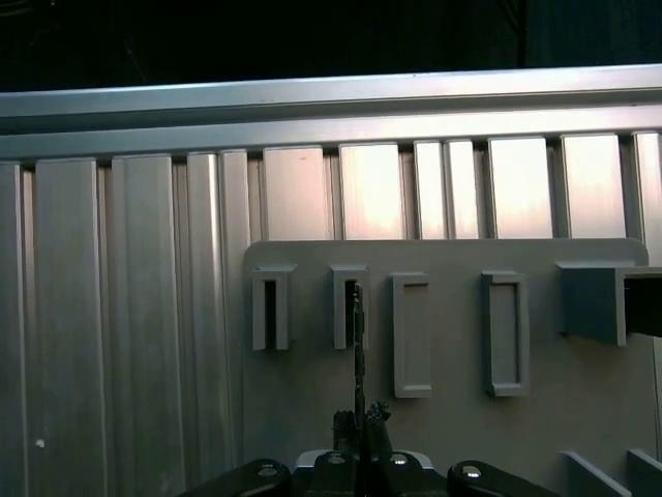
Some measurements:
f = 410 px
Seen from the camera, pixel column 580, row 180 lies at a depth of 21.5 cm.
Pixel column 379, row 84 and pixel column 430, row 290 are 11.0 cm apart.
Pixel column 568, row 412 and pixel column 458, row 255 sit about 9.7 cm from each other.
